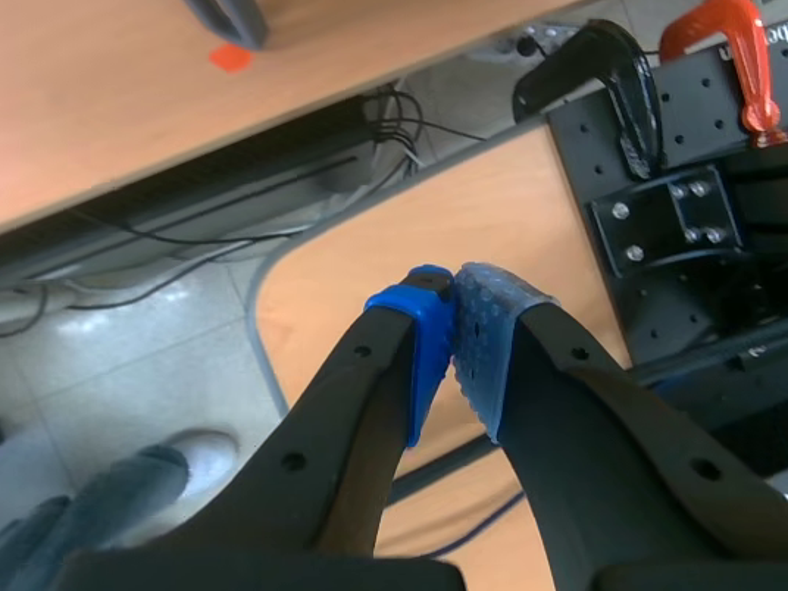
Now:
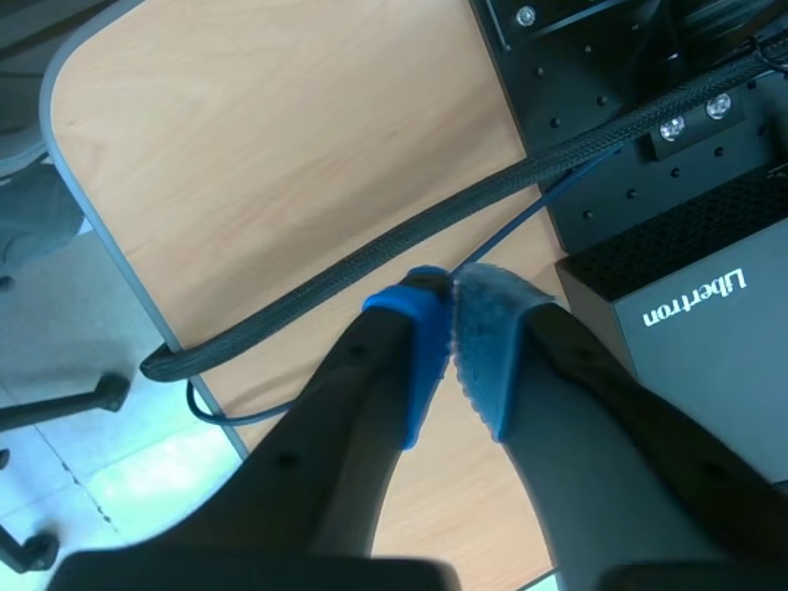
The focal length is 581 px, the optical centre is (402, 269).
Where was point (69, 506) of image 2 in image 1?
out of view
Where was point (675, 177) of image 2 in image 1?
[758, 383]
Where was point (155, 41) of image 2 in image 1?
[343, 253]
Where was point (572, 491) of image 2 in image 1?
on the gripper
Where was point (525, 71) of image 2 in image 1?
[631, 292]
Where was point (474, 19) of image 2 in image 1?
[590, 249]
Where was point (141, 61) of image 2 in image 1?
[331, 267]
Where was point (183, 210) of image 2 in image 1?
hidden
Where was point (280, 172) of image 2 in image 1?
hidden
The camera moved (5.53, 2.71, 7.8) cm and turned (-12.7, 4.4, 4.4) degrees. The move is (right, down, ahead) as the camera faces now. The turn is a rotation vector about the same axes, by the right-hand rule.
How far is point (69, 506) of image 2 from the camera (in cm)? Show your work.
Match in image 1: out of view, so can't triangulate
Depth by eye ≈ 117.7 cm
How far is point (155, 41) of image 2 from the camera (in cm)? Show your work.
Match in image 1: (343, 253)
Lens distortion: small
With the camera's turn undone = (343, 253) rotated by (12.7, -4.4, -4.4) degrees = (289, 127)
Parallax in x = 289 - 155 = 134 px
Pixels from centre = 289 - 402 = -113 px
Depth = (focal length × move right - pixels from centre × move ahead) / parallax = (581 × 5.53 - (-113) × 7.8) / 134 = (3212.93 - (-881.4)) / 134 = 4094.33 / 134 = 30.6 cm
